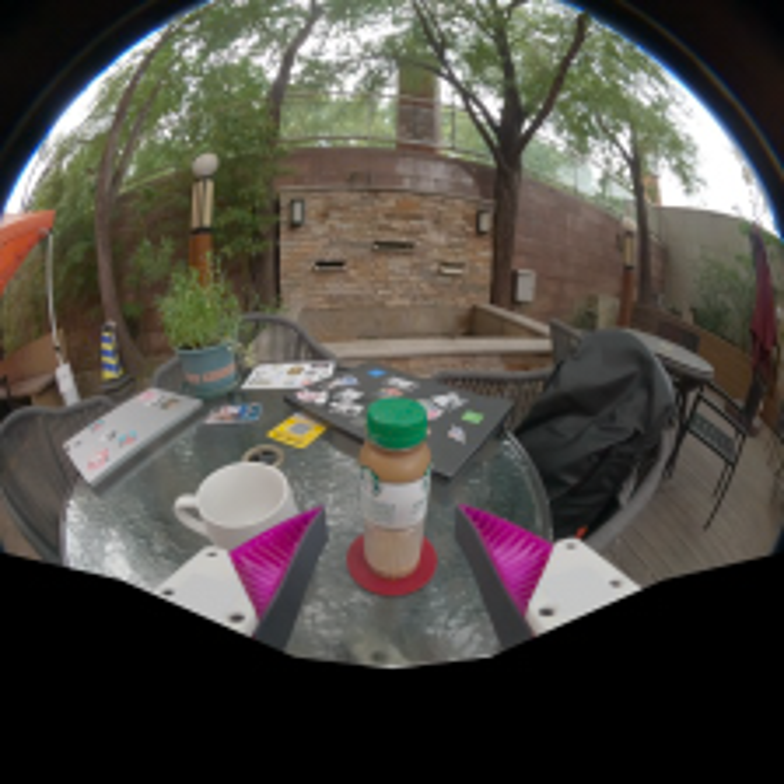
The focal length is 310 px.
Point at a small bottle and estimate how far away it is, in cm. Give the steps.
Pixel: (397, 460)
Edges: (362, 488), (428, 488)
Span in pixels = 428 - 362 = 66 px
True span ~ 4.2 cm
Depth = focal length * true span / span in pixels = 310 * 4.2 / 66 = 19.7 cm
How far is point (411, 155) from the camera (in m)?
2.861
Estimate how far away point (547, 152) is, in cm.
316.9
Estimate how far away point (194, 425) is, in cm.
41.0
